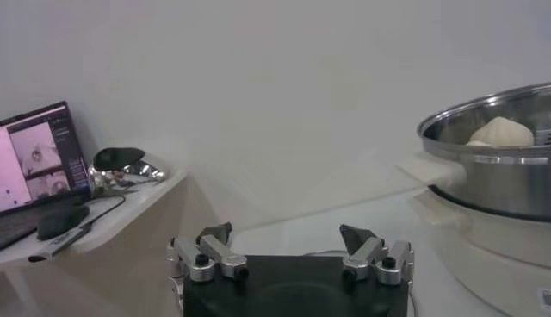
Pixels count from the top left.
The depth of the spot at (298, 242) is 64.3 centimeters.
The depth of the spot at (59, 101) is 73.7 centimeters.
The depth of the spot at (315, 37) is 63.8 centimeters.
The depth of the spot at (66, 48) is 70.3 centimeters.
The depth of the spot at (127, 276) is 86.3 centimeters.
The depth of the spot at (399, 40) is 62.3 centimeters.
